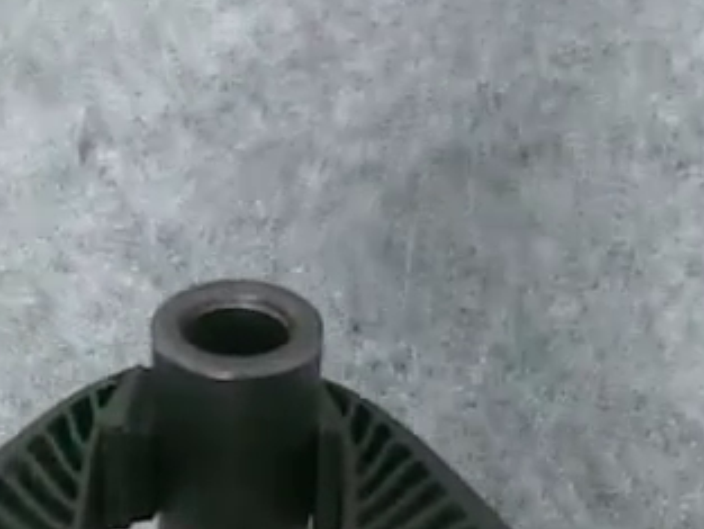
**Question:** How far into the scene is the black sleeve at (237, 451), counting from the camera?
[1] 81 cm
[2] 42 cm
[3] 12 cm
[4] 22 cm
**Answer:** 3

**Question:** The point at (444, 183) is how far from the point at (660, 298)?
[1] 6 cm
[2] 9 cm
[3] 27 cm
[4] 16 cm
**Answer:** 1

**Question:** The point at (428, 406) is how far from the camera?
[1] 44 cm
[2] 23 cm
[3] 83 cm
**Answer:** 2

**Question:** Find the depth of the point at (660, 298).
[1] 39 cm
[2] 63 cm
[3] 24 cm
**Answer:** 3

